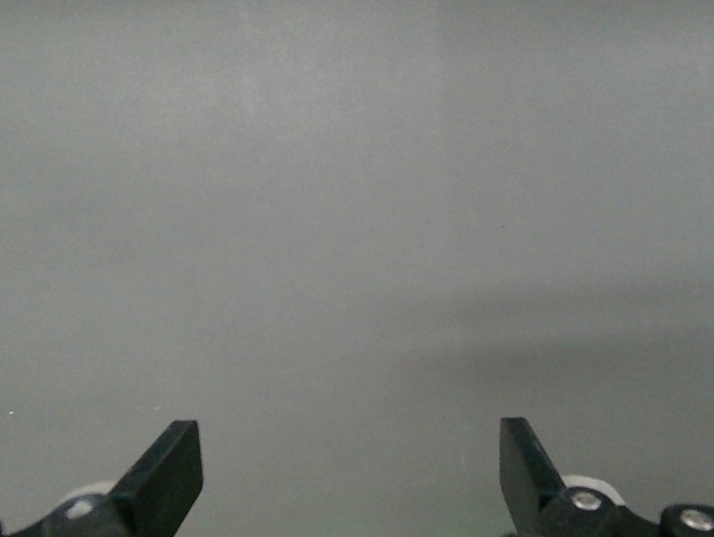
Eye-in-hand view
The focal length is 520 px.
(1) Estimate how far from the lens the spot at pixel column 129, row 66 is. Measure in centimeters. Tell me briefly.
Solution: Somewhere near 58 cm.
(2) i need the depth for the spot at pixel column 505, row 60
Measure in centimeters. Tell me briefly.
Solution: I'd estimate 55 cm.
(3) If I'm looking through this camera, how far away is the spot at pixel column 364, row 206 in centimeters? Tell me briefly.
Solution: About 59 cm from the camera.
